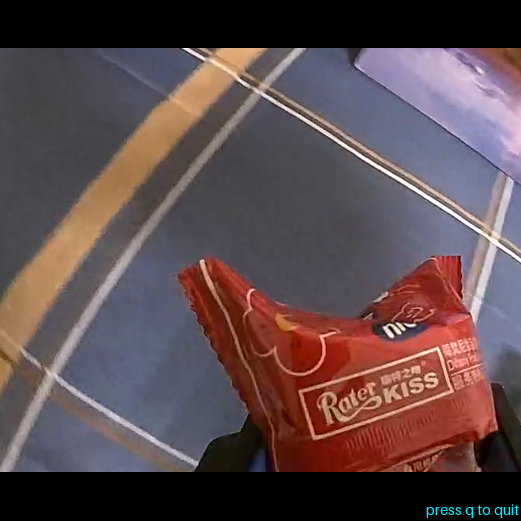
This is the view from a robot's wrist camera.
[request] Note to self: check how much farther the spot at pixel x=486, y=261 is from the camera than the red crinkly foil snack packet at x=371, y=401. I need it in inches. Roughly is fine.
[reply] 9
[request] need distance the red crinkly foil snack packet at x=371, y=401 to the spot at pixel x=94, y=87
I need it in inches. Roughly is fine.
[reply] 11
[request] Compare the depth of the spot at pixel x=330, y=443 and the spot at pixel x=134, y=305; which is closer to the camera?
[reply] spot at pixel x=330, y=443
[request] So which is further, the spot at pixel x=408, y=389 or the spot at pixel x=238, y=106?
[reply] spot at pixel x=238, y=106
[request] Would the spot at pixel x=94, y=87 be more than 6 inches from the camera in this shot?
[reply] Yep
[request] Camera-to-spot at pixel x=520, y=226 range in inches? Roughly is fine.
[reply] 13
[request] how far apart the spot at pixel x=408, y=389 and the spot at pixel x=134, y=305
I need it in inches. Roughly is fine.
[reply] 7
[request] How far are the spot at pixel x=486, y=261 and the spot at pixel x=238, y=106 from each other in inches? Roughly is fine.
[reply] 8
